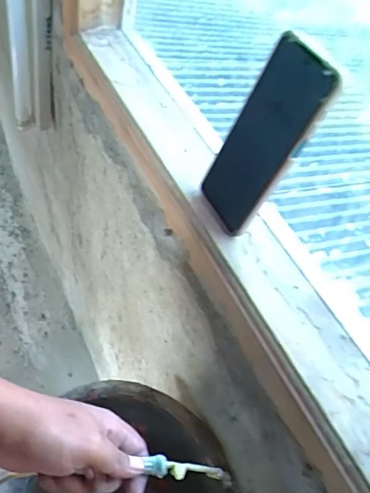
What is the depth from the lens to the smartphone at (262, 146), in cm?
39.8
